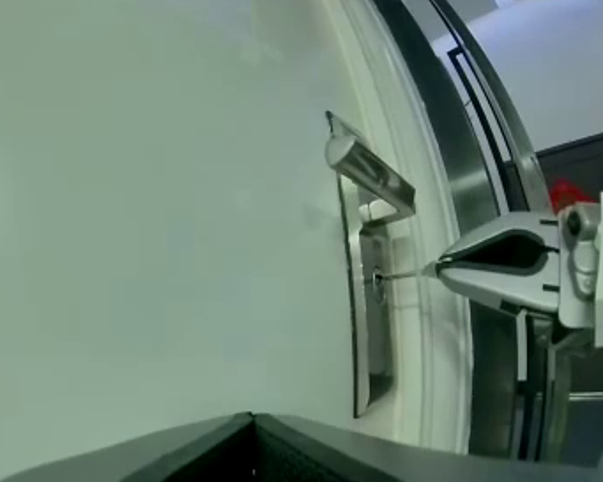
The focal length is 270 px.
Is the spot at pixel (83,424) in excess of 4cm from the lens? Yes.
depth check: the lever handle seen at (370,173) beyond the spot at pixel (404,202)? No.
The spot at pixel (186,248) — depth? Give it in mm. About 153mm.
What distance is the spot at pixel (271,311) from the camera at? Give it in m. About 0.19m.
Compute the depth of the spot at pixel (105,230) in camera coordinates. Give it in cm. About 12cm.
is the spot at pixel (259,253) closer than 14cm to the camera No.
